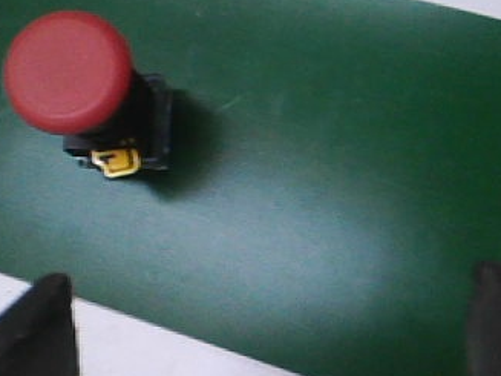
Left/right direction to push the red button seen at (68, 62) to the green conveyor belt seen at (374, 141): right.
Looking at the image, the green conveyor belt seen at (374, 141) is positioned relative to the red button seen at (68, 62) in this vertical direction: down.
